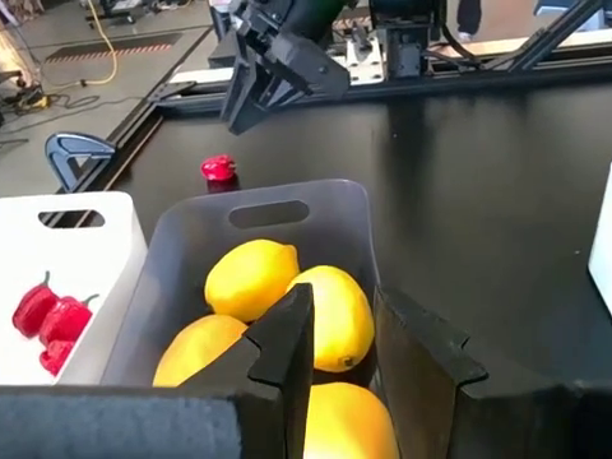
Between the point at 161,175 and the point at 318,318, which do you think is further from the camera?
the point at 161,175

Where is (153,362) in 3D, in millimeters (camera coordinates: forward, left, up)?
(230, 85, -74)

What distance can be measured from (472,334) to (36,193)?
8.352ft

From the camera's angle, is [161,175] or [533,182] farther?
[161,175]

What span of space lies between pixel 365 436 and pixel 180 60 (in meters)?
3.64

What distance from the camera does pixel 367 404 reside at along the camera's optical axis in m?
0.19

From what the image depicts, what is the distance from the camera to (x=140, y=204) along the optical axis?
0.44 meters

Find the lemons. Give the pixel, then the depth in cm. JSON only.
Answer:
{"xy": [253, 277], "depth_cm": 26.7}

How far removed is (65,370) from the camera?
0.730 feet

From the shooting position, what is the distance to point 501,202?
1.190ft

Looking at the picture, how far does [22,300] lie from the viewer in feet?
1.02

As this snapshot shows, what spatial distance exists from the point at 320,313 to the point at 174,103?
48.1cm

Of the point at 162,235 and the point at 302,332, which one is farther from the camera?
the point at 162,235

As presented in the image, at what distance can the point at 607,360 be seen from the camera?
0.24 metres

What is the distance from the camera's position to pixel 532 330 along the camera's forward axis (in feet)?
0.86

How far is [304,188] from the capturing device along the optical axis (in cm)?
28.0

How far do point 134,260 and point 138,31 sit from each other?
5.08 m

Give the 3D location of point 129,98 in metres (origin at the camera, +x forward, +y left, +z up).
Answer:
(3.079, 1.313, 0.971)
